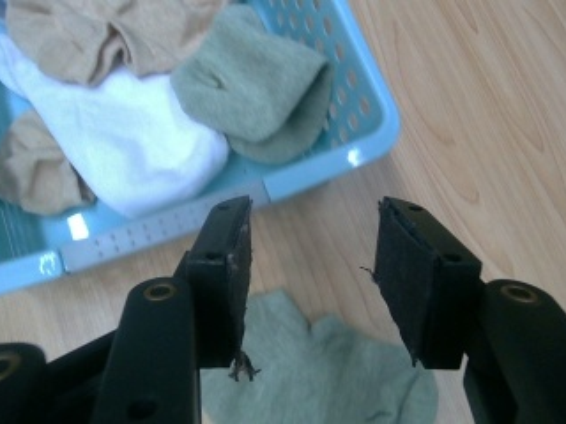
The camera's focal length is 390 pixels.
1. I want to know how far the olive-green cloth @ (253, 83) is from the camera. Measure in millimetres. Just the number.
208
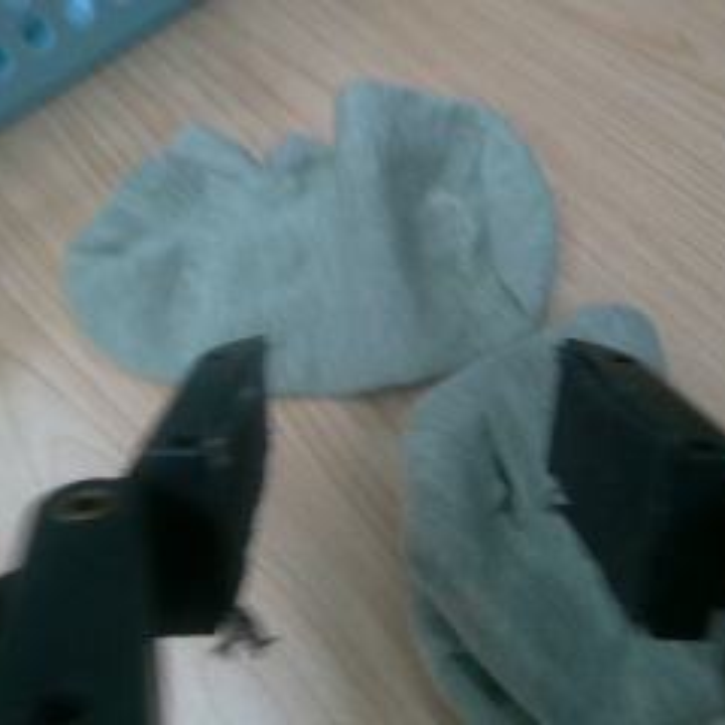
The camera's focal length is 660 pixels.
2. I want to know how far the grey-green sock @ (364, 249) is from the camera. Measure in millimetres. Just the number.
159
